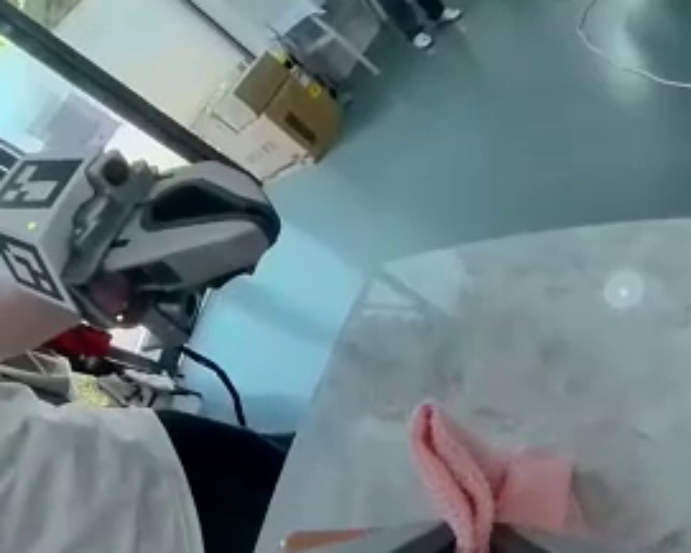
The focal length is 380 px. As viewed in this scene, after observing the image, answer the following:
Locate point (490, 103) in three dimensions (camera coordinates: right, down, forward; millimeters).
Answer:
(619, -822, 1649)

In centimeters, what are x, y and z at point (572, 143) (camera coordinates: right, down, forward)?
(75.5, -49.6, 117.5)

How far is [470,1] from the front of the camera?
8.244ft

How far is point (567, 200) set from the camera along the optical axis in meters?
1.091

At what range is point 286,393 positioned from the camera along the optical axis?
5.954 ft

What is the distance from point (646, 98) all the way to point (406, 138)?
1217mm

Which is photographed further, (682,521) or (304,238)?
(304,238)

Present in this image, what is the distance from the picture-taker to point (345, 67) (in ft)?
10.259

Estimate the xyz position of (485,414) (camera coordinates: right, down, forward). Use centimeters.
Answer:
(6.8, 7.0, 17.8)

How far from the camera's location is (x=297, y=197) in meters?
2.726

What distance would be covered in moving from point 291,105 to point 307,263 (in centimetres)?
116.9

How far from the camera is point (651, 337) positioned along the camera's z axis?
131 millimetres

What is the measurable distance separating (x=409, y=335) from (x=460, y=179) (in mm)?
1431

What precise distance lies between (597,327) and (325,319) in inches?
66.43

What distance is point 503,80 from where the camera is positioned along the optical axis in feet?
5.478

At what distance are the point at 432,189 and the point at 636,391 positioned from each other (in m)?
1.596

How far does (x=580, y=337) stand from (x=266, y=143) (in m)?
2.865

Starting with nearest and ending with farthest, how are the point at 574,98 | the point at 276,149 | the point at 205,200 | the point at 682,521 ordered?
the point at 682,521
the point at 205,200
the point at 574,98
the point at 276,149

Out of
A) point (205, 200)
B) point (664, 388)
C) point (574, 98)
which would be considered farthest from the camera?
point (574, 98)

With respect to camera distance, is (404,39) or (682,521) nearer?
(682,521)

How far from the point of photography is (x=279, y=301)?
88.45 inches

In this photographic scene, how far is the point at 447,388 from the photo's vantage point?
20.4 centimetres

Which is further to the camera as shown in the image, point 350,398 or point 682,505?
point 350,398
